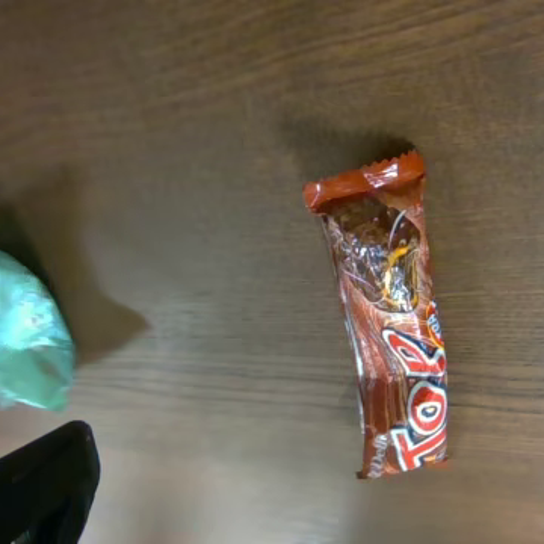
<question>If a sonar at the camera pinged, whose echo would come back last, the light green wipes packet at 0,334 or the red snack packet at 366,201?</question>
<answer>the light green wipes packet</answer>
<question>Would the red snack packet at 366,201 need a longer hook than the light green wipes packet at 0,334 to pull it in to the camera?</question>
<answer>no</answer>
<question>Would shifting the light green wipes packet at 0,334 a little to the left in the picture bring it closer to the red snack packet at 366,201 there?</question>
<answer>no</answer>
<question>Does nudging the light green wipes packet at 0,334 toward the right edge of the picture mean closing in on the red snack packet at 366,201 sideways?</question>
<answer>yes</answer>
